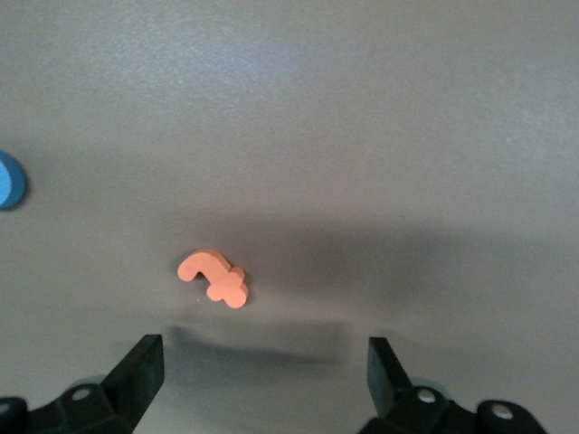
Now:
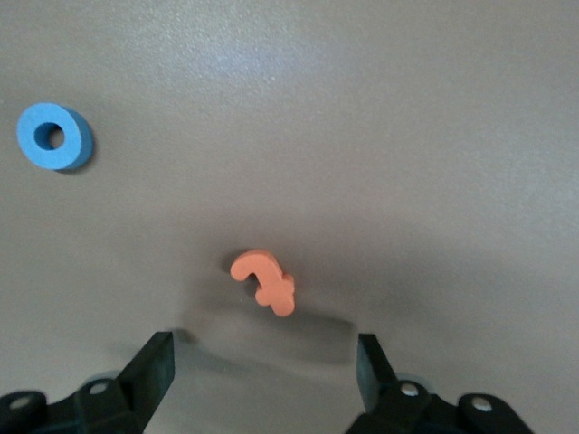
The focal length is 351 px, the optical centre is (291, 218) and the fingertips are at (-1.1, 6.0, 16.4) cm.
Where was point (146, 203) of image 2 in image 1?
[88, 225]
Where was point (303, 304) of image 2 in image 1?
[255, 293]
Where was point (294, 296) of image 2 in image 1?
[244, 286]
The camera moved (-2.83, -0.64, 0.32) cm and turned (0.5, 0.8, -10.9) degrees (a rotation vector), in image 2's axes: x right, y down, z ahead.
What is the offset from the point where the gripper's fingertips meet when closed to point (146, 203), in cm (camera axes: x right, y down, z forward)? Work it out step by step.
Match in image 1: (88, 225)
Lens distortion: small
Without the rotation = (88, 225) rotated by (-0.5, -0.8, 10.9) degrees = (84, 189)
Shift in x = 84 - 146 = -62 px
Pixels from centre = 84 - 291 = -207 px
Depth = (focal length * move right - pixels from centre * move ahead) / shift = (351 * (-2.83) - (-207) * 0.32) / (-62) = (-993.33 - (-66.24)) / (-62) = -927.09 / (-62) = 15.0 cm
Right of the camera = (x - centre x) * depth / focal length = (146 - 291) * 15.0 / 351 = -6.2 cm
Down from the camera = (y - centre y) * depth / focal length = (203 - 218) * 15.0 / 351 = -0.6 cm
Offset = (right, down, depth) - fingertips = (-6.2, -0.6, 15.0) - (-1.1, 6.0, 16.4) = (-5.1, -6.6, -1.4) cm
Would the fingertips close on that exact spot? no
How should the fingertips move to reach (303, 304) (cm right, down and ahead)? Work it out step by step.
Match in image 1: (255, 293)
Lens distortion: small
Without the rotation = (255, 293) rotated by (-0.5, -0.8, 10.9) degrees = (236, 288)
Shift in x = 236 - 303 = -67 px
Pixels from centre = 236 - 291 = -55 px
Depth = (focal length * move right - pixels from centre * move ahead) / shift = (351 * (-2.83) - (-55) * 0.32) / (-67) = (-993.33 - (-17.6)) / (-67) = -975.73 / (-67) = 14.6 cm
Right of the camera = (x - centre x) * depth / focal length = (303 - 291) * 14.6 / 351 = 0.5 cm
Down from the camera = (y - centre y) * depth / focal length = (304 - 218) * 14.6 / 351 = 3.6 cm
Offset = (right, down, depth) - fingertips = (0.5, 3.6, 14.6) - (-1.1, 6.0, 16.4) = (1.6, -2.4, -1.8) cm
Would the fingertips close on that exact spot? no
